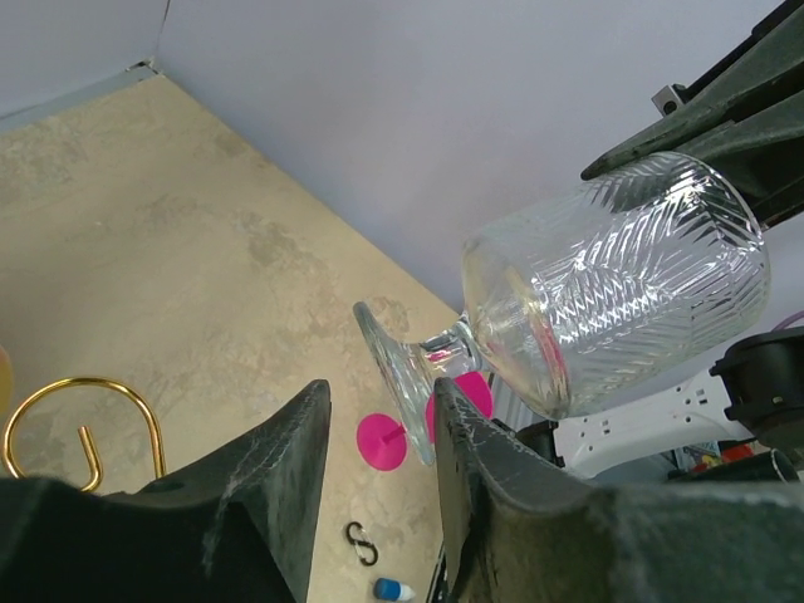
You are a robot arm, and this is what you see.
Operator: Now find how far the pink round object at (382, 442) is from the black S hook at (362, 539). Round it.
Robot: 5 inches
